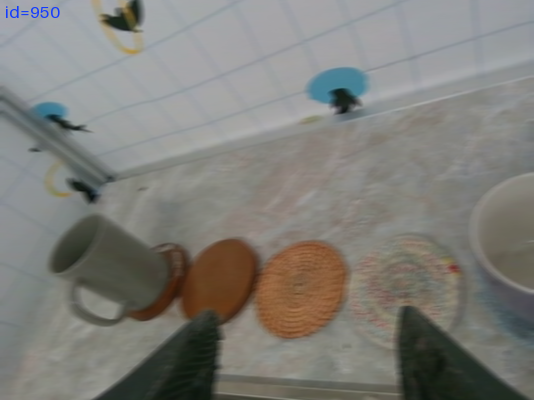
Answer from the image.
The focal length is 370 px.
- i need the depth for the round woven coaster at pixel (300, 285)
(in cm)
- 38.7 centimeters
